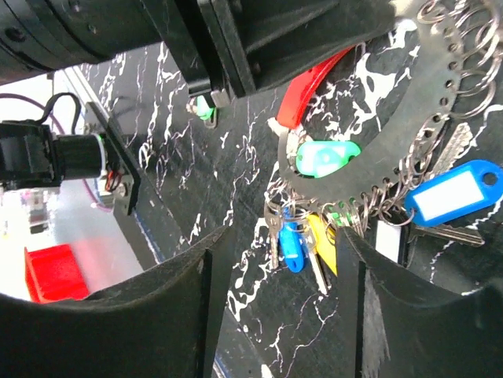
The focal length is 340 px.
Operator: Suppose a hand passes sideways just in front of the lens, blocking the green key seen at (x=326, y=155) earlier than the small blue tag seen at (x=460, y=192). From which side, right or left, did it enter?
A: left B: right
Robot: A
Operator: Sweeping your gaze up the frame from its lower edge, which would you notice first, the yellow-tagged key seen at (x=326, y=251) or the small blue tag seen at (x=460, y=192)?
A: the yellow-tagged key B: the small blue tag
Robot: A
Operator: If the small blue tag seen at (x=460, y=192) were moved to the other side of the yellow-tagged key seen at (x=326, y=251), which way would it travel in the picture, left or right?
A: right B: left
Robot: B
